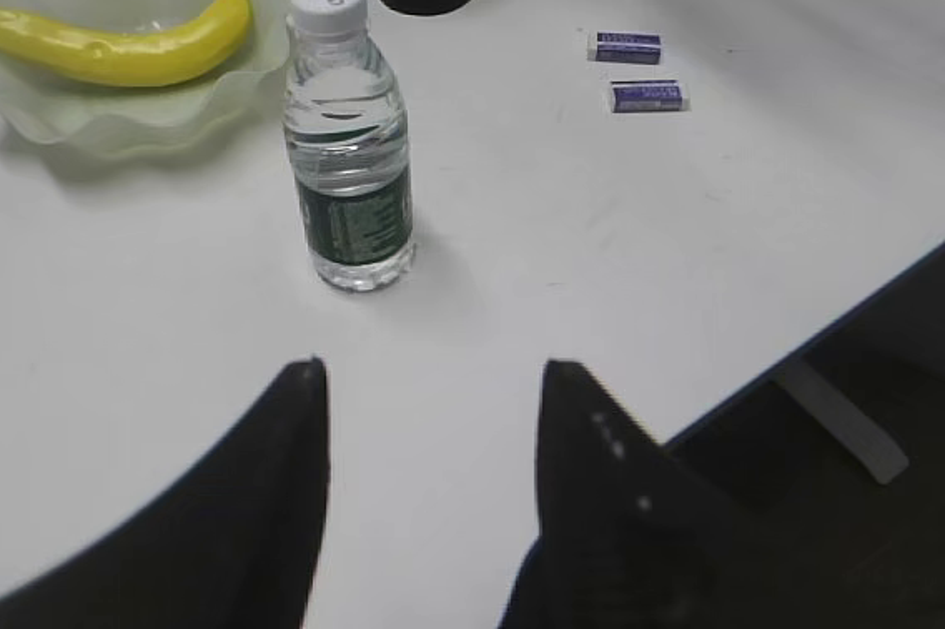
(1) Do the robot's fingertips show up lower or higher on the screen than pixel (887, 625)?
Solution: higher
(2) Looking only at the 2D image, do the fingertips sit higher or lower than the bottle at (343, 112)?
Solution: lower
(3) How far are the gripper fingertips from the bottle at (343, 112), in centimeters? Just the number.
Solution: 24.6
